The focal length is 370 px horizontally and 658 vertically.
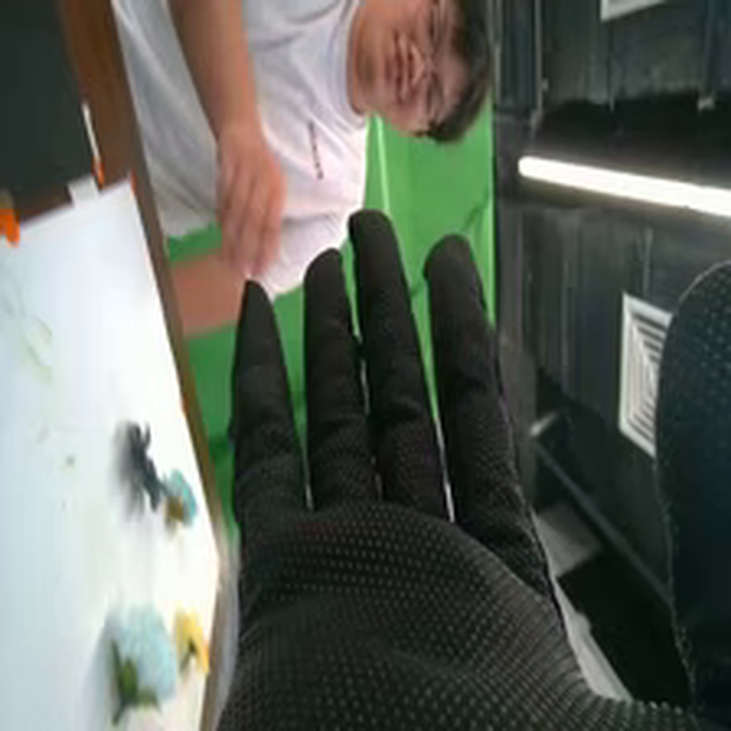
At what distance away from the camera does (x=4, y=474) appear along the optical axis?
0.187 m

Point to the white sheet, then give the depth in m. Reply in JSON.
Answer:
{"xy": [57, 546], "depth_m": 0.215}

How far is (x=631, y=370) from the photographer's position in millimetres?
1226

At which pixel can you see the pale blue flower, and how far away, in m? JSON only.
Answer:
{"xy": [145, 654], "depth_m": 0.241}

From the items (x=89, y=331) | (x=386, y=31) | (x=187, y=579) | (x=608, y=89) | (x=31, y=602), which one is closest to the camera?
(x=31, y=602)

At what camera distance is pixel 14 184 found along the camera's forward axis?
0.214m

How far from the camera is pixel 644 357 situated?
3.841ft

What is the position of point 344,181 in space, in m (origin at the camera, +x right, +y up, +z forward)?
(-0.044, 0.178, 0.642)

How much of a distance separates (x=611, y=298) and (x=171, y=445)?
4.520ft

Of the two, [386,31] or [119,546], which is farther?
[386,31]

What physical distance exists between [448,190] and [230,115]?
86.8 centimetres

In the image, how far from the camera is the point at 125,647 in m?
0.240

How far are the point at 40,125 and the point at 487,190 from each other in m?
1.162

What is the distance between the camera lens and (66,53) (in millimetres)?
274

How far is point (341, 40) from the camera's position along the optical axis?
577 mm

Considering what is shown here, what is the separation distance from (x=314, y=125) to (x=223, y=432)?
750mm

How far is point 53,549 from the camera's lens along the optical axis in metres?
0.213

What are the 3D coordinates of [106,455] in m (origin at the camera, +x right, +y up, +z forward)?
(-0.197, -0.039, 0.273)
